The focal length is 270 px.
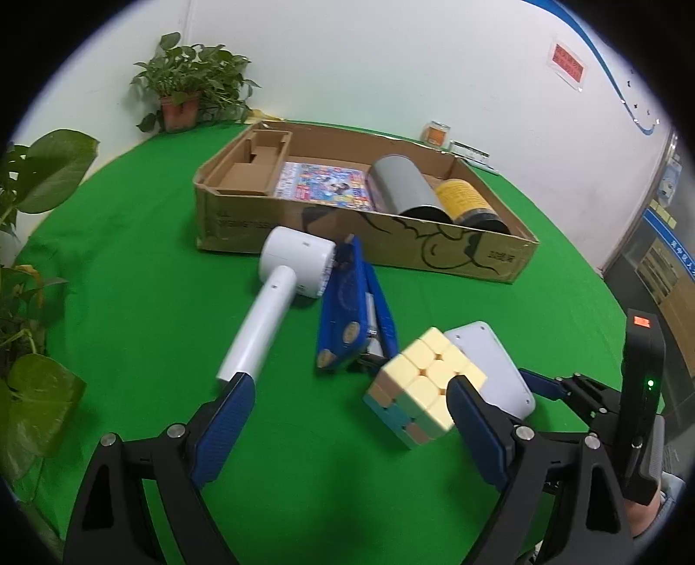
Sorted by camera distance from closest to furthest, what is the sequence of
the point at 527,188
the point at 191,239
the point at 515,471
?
1. the point at 515,471
2. the point at 191,239
3. the point at 527,188

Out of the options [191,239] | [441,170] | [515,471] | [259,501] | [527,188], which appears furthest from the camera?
[527,188]

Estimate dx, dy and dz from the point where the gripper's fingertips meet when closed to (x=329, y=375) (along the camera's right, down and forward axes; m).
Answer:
(-0.015, 0.024, 0.074)

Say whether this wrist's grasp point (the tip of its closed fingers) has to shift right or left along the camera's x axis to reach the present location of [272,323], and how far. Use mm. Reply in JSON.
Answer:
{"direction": "left", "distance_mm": 57}

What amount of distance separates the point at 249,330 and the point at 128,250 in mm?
235

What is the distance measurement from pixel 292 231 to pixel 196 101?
2.789 feet

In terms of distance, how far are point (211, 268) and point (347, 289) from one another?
149mm

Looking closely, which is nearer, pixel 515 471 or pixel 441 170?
pixel 515 471

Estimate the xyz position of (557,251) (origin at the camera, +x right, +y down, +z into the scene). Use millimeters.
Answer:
(516, -119, 507)

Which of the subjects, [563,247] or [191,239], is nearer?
[191,239]

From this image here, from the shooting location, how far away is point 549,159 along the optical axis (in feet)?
3.09

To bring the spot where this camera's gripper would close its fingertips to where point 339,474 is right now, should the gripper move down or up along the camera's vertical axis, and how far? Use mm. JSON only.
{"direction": "down", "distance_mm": 84}

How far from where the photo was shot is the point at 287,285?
0.21 meters

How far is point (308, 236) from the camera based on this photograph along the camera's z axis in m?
0.23

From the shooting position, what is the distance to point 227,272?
25.6 centimetres

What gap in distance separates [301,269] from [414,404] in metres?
0.14

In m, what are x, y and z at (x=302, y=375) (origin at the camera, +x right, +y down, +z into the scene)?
(-0.036, 0.058, 0.200)

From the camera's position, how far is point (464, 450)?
0.18 m

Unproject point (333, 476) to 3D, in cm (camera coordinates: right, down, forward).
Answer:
(-1.0, 12.0, 15.4)

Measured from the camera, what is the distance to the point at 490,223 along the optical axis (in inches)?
10.80

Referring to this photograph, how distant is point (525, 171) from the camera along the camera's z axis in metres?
1.01

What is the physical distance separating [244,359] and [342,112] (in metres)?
1.00

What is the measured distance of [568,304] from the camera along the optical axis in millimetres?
358

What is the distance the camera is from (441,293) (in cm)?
29.5

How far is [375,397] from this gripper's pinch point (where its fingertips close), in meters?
0.06

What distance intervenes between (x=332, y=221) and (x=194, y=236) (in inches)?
6.99

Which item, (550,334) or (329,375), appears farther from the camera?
(550,334)
